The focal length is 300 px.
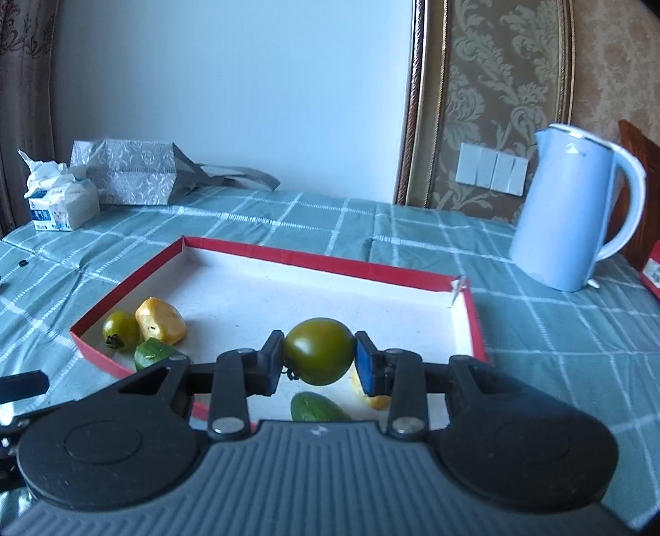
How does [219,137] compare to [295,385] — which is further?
[219,137]

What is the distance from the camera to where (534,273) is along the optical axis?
0.37 m

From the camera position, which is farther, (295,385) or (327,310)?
(327,310)

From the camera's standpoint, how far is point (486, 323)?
0.928 feet

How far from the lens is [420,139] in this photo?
58.0 cm

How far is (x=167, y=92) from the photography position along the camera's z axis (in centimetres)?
68.1

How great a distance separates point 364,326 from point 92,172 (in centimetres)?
58.2

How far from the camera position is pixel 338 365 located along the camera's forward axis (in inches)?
4.79

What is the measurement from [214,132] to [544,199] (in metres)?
0.73

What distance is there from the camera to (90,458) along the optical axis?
37mm

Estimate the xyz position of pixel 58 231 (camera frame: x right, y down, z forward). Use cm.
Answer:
(-47.3, -5.5, 40.9)

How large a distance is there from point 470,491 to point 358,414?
16.7 cm

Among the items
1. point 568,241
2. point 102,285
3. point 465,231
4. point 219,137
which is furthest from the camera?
point 219,137

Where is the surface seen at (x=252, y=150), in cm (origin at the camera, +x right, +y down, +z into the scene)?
(-16.0, -27.1, 70.7)

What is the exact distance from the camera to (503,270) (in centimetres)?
38.6

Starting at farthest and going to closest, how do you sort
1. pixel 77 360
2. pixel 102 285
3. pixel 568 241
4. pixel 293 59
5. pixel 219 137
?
1. pixel 219 137
2. pixel 293 59
3. pixel 568 241
4. pixel 102 285
5. pixel 77 360

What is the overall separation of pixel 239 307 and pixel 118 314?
0.372 feet

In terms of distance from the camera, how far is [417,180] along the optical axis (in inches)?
24.46

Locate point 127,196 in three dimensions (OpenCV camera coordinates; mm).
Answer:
(-360, -124, 492)

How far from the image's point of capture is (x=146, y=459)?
4.1cm

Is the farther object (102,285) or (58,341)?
(102,285)

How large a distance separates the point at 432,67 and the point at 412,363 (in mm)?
633

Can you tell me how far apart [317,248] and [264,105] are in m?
0.45
